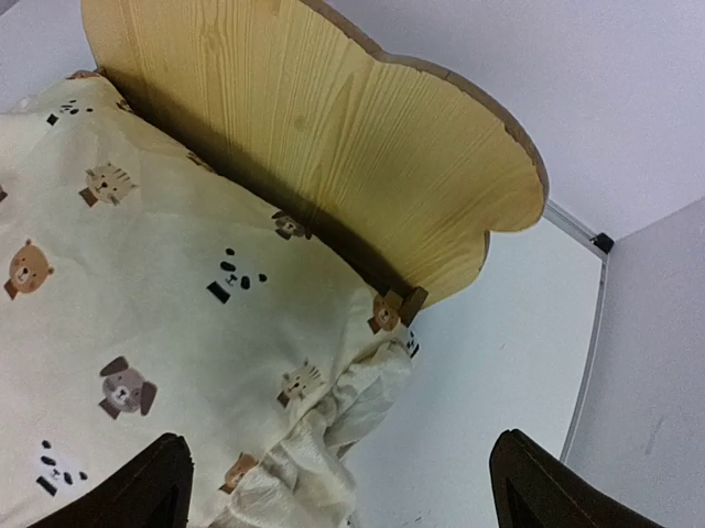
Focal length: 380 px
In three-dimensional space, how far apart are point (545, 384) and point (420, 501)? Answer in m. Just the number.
0.201
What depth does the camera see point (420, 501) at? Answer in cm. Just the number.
32.1
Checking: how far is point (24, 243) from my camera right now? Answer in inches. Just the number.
6.2
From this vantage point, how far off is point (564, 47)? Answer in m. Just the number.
0.299
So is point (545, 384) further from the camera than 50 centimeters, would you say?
no
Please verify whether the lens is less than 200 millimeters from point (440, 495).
no
